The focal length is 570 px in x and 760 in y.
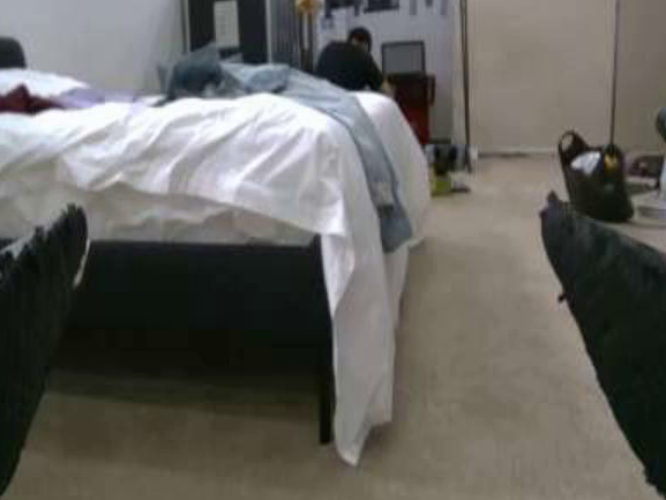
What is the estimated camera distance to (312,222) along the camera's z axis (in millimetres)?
1155

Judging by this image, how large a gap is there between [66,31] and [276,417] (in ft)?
9.212

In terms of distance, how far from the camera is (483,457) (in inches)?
47.97

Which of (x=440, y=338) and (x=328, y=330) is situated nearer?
(x=328, y=330)

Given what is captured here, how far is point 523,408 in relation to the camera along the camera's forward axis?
54.44 inches

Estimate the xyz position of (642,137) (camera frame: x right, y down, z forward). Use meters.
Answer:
(2.727, -0.757, 5.307)

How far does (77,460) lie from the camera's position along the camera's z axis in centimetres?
118.8

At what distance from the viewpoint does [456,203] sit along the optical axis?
138.30 inches

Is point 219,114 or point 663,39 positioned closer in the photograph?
point 219,114

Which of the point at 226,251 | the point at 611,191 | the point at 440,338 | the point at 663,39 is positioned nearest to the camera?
the point at 226,251

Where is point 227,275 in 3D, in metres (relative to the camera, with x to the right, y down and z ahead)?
(-0.237, 0.041, 1.235)

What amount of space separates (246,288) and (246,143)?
0.239 metres

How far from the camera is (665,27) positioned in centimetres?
515.0

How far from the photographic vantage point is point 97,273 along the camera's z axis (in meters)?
1.300

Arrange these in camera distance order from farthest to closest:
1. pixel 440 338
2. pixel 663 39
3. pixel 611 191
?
pixel 663 39
pixel 611 191
pixel 440 338

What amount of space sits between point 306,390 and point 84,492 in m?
0.568

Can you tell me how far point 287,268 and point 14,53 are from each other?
2.453 m

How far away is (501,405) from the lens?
1.393 m

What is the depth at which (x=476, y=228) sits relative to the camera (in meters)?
2.966

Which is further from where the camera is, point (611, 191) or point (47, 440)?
point (611, 191)

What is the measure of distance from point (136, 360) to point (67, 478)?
50.0cm

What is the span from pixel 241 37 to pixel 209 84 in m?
3.541

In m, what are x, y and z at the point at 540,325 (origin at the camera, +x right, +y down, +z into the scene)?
(0.631, 0.171, 1.820)
